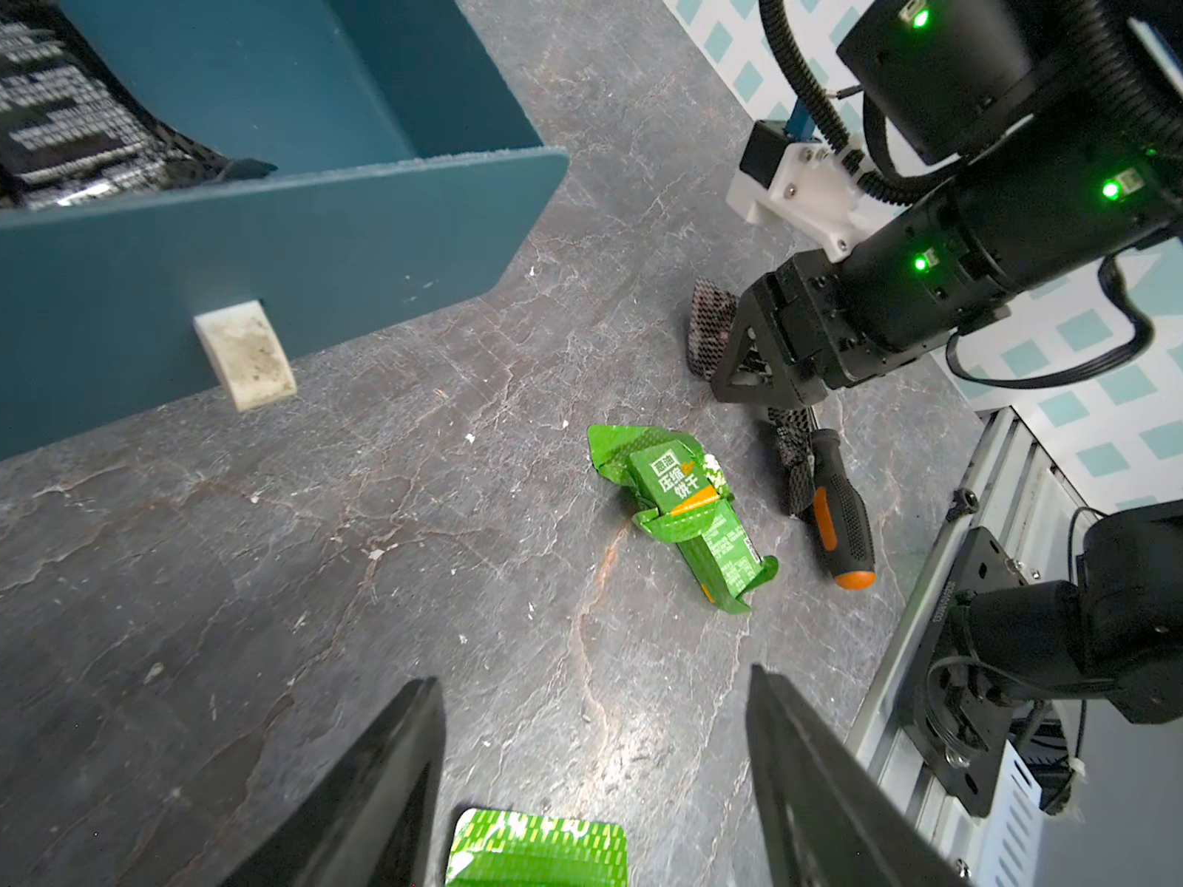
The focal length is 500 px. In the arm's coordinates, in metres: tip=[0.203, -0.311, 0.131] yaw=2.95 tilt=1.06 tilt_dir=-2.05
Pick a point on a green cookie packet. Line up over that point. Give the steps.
Green cookie packet: pixel (657, 463)
Going straight down, the gripper lands at: (450, 723)
Offset right in the image ≈ 0.085 m
Offset up in the image ≈ 0.108 m
Image right, in the arm's axes = (cos(yaw), sin(yaw)) = (cos(2.95), sin(2.95)) = (-0.982, 0.190)
Image up, in the arm's axes = (-sin(yaw), cos(yaw)) = (-0.190, -0.982)
Move = offset right × image right + offset up × image up = 0.085 × (-0.982, 0.190) + 0.108 × (-0.190, -0.982) = (-0.104, -0.090) m
Goal = tip + move = (0.203, -0.311) + (-0.104, -0.090) = (0.099, -0.401) m
Distance to move = √((-0.104)² + (-0.090)²) = 0.138 m
Lined up before moving (within 0.02 m)? 0.138 ≥ 0.02, so no
